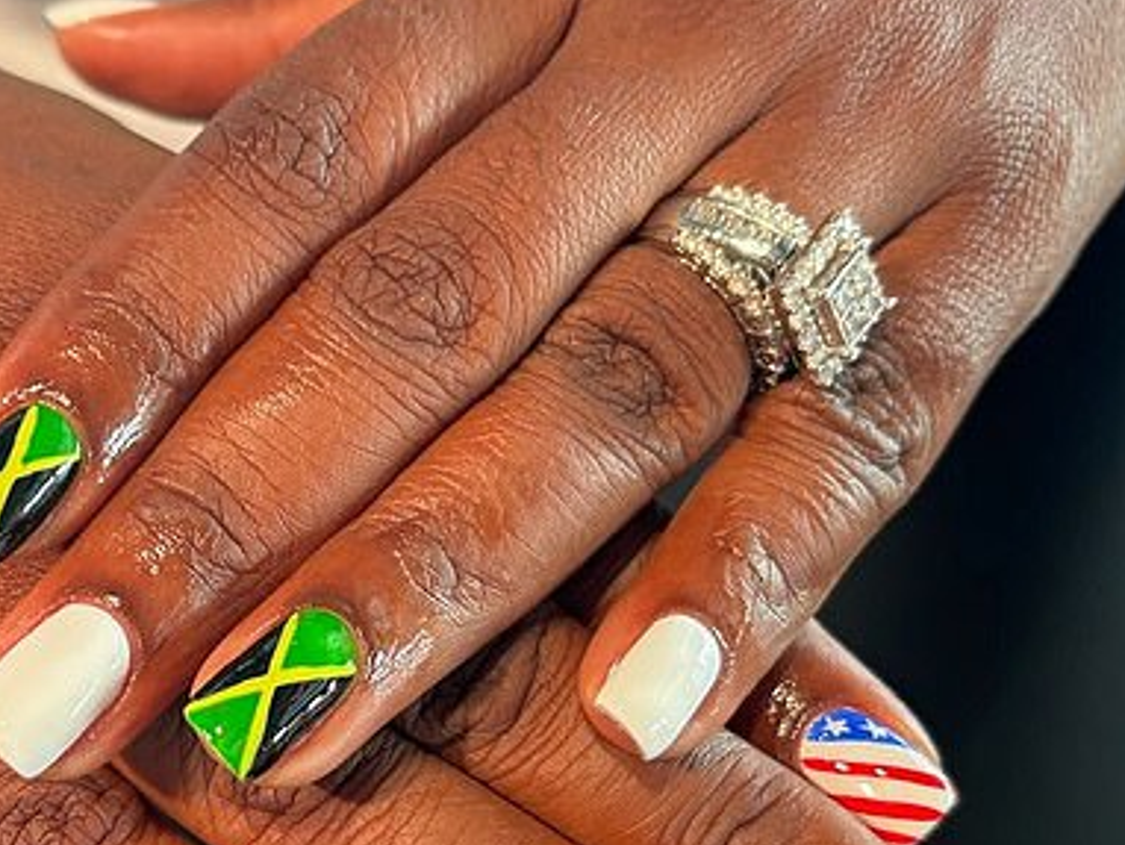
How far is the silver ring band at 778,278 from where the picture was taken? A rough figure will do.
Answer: From where the picture was taken, the silver ring band at 778,278 is about 217 mm away.
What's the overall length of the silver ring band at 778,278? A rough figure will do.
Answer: In real life, the silver ring band at 778,278 is about 22 mm long.
